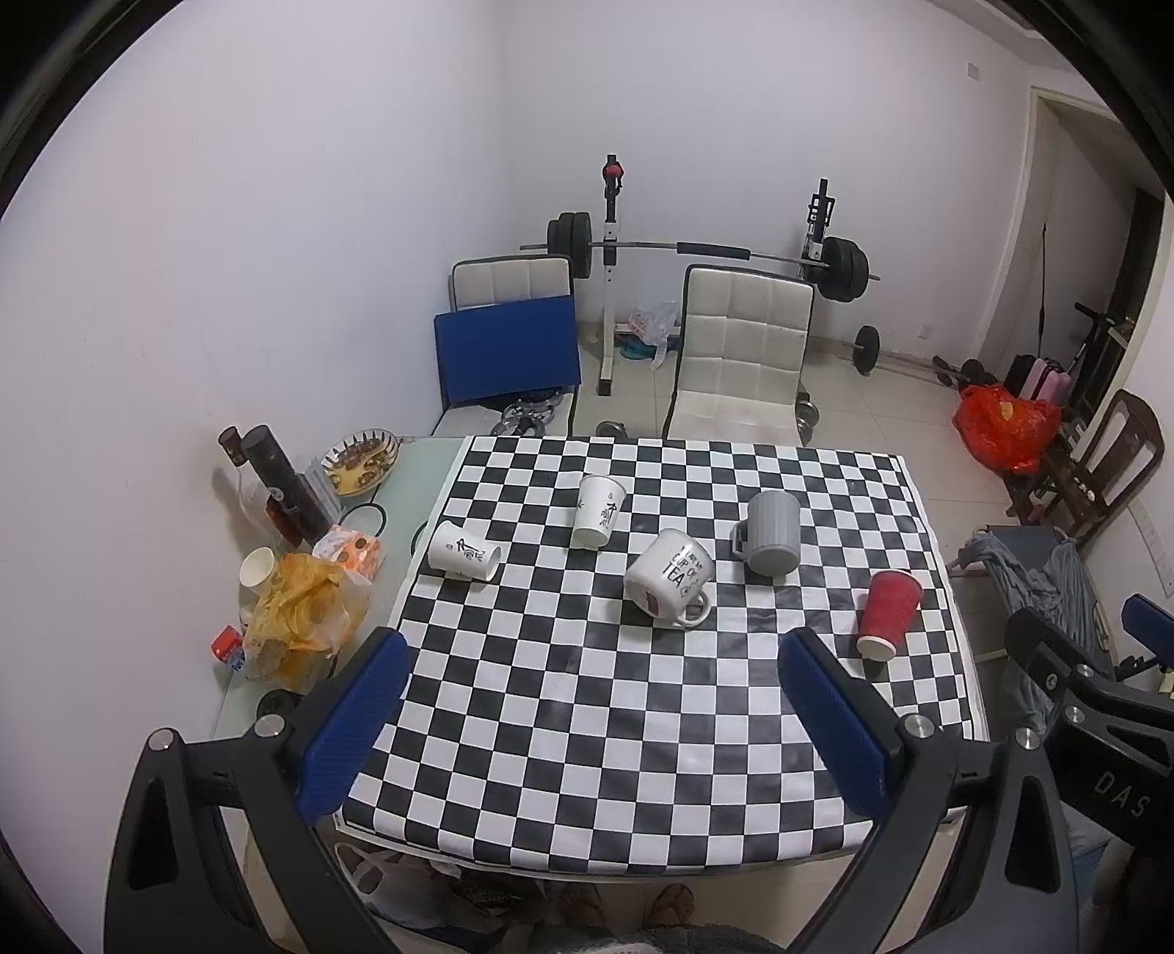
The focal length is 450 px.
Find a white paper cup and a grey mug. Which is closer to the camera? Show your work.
White paper cup: pixel (599, 511), depth ≈ 65.5 cm
Grey mug: pixel (771, 541), depth ≈ 59.1 cm
Depths: 59.1 < 65.5
Closer to the camera: grey mug
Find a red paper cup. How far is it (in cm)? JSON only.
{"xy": [886, 613], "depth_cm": 50.8}
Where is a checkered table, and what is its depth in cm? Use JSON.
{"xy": [588, 734], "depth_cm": 49.7}
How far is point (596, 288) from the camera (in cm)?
234.0
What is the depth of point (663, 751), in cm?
47.9
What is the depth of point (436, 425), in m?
1.39
